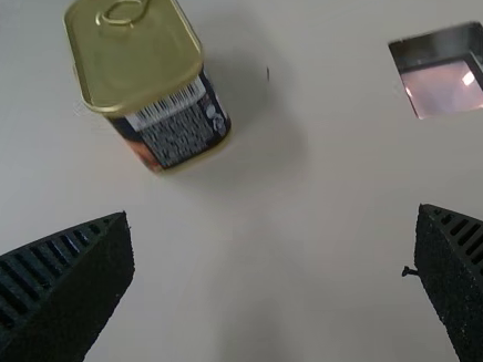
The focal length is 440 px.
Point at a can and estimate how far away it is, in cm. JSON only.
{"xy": [137, 50], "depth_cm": 19.9}
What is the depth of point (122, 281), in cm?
11.4
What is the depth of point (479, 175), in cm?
17.5
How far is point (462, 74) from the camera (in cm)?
20.7
